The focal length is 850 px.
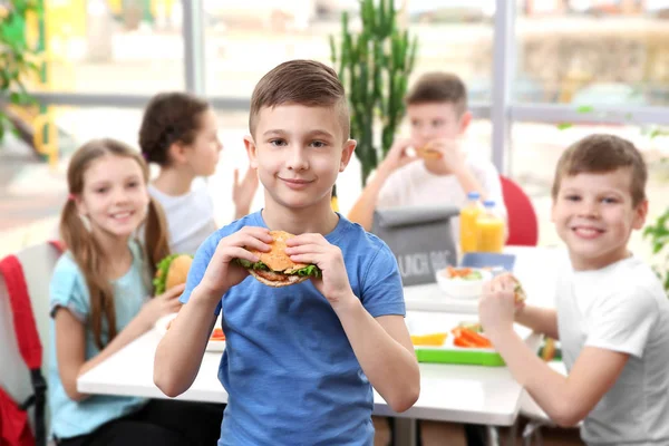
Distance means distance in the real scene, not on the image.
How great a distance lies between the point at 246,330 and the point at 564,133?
284 centimetres

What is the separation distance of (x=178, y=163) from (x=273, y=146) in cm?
170

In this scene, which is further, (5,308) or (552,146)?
(552,146)

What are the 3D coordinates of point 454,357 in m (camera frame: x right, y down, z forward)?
(0.26, 0.29, 1.81)

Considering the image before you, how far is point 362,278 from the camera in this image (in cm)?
130

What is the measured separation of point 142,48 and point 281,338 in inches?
145

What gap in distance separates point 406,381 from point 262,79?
498mm

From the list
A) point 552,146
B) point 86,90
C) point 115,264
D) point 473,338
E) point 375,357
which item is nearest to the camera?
point 375,357

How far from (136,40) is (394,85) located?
1.76 metres

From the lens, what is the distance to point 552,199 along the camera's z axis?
2049 millimetres

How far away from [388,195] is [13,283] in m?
1.34

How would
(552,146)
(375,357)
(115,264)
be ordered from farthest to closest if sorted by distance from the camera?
(552,146), (115,264), (375,357)

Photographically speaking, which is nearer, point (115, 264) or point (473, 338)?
point (473, 338)

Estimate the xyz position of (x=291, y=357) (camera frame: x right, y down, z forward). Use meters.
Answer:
(-0.07, 0.21, 1.30)

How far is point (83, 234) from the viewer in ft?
7.07

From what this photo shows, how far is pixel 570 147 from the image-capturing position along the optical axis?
6.36 ft

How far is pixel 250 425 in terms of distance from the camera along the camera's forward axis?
4.34ft

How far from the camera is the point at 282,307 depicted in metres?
1.31

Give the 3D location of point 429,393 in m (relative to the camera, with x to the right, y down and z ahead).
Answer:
(0.19, 0.33, 1.65)

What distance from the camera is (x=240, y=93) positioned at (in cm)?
436

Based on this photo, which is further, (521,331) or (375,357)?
(521,331)

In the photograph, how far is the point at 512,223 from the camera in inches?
119

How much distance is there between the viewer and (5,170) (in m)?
5.25
